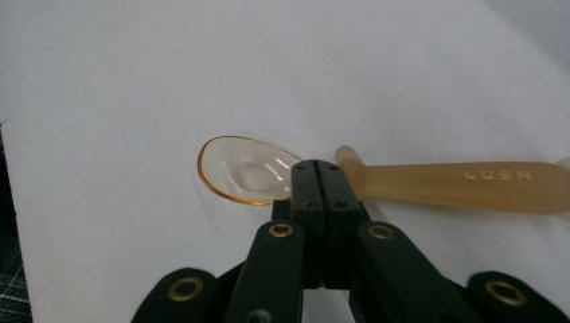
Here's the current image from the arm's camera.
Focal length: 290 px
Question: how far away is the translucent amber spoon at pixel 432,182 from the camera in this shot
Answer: 10.0 cm

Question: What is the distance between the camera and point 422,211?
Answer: 10.6 cm

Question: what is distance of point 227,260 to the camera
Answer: 10.7 cm

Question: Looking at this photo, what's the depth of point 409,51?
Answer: 13.1 cm

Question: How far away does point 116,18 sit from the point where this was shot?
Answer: 16.2 cm

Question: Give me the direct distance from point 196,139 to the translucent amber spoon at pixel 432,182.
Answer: 9.4 cm

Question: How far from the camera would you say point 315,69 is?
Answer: 13.4 cm

